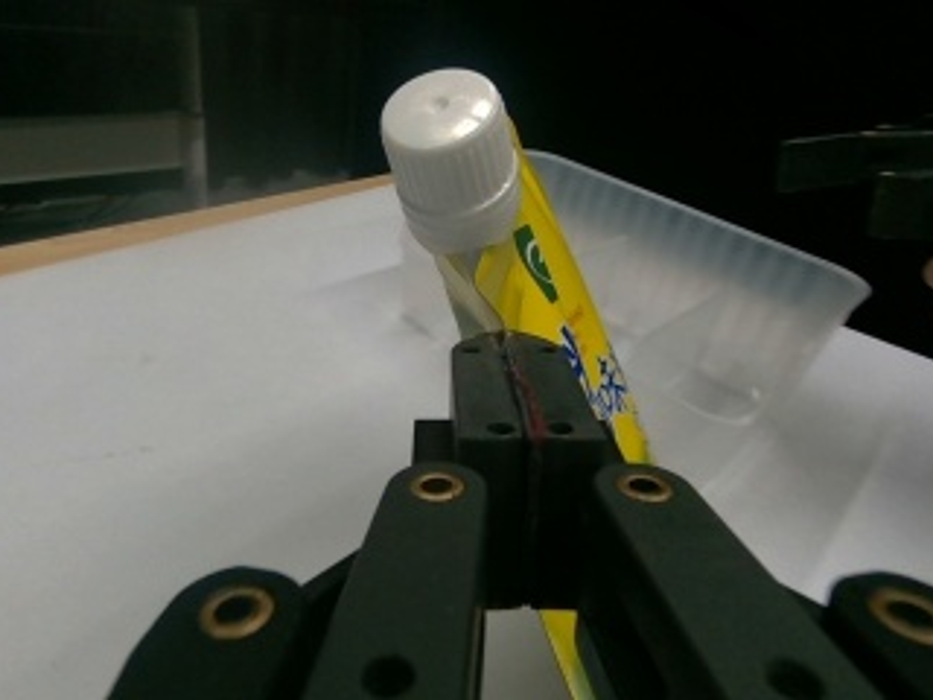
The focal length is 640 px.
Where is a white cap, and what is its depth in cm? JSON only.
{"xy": [447, 135], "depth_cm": 10.5}
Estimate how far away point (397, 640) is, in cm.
5.0
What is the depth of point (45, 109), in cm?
144.5
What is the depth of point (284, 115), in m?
1.807
